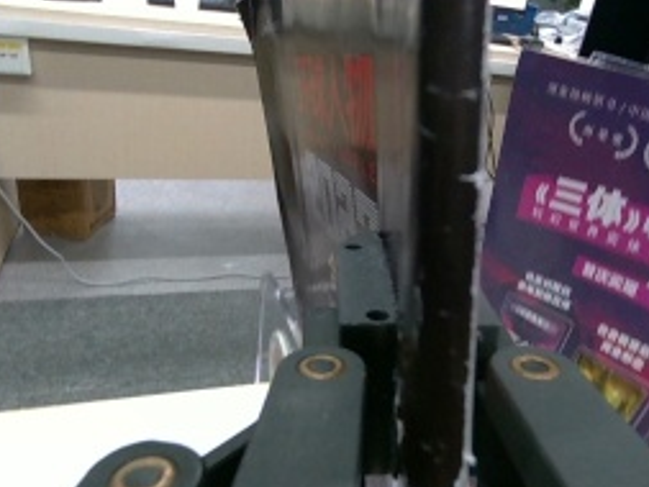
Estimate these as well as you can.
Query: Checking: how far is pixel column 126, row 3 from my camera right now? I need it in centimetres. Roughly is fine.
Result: Estimated at 141 cm.
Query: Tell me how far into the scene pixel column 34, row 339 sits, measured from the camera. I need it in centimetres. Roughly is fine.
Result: 138 cm or so.
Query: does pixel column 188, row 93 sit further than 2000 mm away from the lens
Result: no
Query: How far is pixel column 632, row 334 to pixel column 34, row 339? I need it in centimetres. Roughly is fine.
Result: 143 cm
